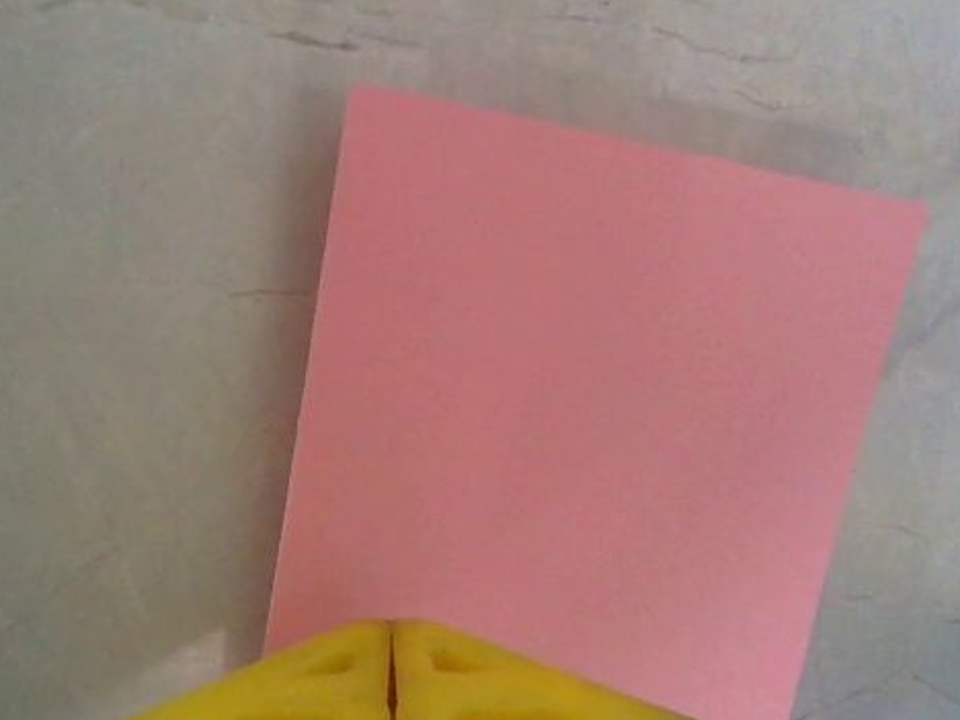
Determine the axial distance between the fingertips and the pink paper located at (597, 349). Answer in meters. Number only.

0.02

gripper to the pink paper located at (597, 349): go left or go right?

right

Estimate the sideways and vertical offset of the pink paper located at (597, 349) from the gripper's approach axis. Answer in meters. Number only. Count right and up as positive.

0.03, 0.03

